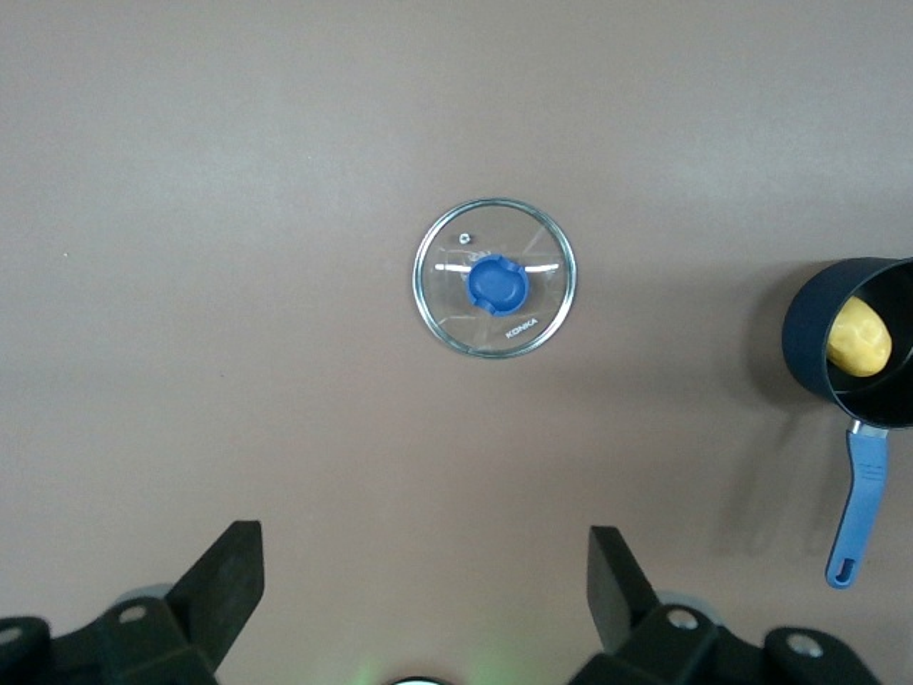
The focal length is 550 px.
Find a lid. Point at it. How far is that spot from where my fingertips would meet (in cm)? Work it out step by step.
Where the fingertips would meet: pixel (426, 557), depth ≈ 16.4 cm
Lid: pixel (497, 276), depth ≈ 54.3 cm
Forward = object depth − fingertip depth = 54.3 − 16.4 = 37.9 cm
Right of the fingertips ≈ 4.6 cm
Down from the fingertips ≈ -13.3 cm
Straight-line distance = √(forward² + right² + down²) = √(37.9² + 4.6² + (-13.3)²) = 40.4 cm
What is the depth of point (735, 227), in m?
0.58
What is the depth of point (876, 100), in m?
0.56
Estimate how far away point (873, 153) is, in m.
0.57
